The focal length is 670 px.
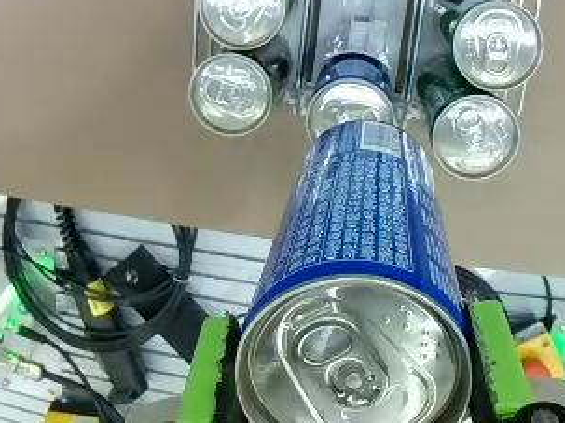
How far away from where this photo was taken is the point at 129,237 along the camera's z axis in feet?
2.511

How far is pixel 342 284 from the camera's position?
5.56 inches

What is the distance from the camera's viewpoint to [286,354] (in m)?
0.146

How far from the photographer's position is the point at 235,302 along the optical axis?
2.529ft

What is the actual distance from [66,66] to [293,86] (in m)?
0.198

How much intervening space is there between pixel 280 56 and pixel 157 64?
0.436ft

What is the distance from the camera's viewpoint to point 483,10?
13.79 inches

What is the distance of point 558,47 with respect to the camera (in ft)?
1.579

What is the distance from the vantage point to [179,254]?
736 millimetres

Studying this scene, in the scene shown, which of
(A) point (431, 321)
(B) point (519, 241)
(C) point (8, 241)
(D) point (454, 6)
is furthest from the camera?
(C) point (8, 241)

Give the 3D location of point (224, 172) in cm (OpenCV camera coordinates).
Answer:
(-4.8, -3.2, 55.9)

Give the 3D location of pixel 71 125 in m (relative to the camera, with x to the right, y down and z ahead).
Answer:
(-0.183, -0.073, 0.560)

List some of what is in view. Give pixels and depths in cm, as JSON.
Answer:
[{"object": "blue can", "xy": [355, 287], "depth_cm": 14.1}]

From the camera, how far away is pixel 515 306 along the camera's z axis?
2.412 feet

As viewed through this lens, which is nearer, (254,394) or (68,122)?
(254,394)

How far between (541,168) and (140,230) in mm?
446

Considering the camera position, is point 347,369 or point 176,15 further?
point 176,15

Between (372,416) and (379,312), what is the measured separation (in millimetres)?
26
